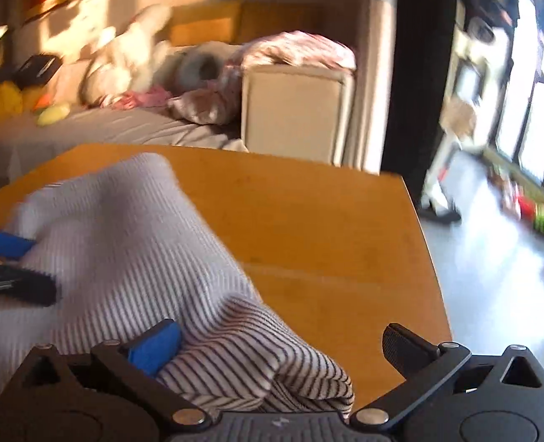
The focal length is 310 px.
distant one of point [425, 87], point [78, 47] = point [78, 47]
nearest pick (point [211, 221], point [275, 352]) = point [275, 352]
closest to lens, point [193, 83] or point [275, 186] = point [275, 186]
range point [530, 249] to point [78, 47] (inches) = 127.8
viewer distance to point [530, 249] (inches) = 55.0
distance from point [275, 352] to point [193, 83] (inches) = 53.3
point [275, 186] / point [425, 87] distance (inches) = 39.7
